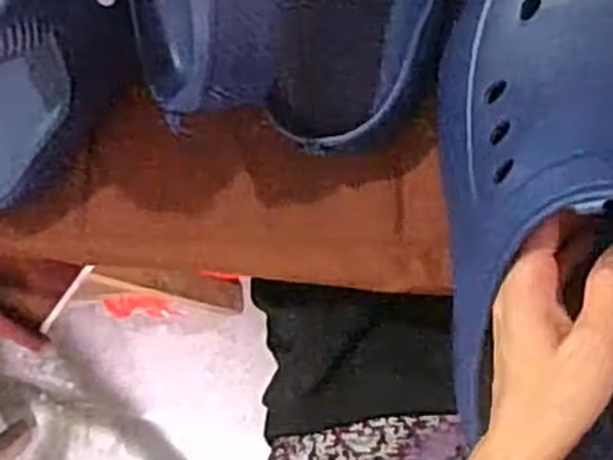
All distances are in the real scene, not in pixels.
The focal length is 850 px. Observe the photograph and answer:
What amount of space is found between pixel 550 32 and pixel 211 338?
869mm

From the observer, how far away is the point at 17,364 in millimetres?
1270

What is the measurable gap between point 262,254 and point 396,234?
3.38 inches

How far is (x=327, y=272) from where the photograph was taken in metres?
0.510

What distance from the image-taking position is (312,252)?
510 millimetres

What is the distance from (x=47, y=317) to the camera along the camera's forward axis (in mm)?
653

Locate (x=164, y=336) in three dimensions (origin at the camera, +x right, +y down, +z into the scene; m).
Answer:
(-0.197, 0.153, 1.206)

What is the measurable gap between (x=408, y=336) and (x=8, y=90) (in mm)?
272

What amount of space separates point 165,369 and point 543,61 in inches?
35.87

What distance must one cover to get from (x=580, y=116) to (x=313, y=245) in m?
0.182

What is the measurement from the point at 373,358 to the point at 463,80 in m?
0.206

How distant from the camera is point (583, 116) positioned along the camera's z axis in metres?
0.387

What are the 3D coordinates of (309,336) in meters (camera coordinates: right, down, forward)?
(0.003, 0.073, 0.572)

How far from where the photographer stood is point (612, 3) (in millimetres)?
395

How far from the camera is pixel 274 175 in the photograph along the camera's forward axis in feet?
1.634

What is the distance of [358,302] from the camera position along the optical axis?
556 mm

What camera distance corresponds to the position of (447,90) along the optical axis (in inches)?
17.25

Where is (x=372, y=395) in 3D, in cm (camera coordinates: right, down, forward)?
(4.4, 11.0, 55.2)
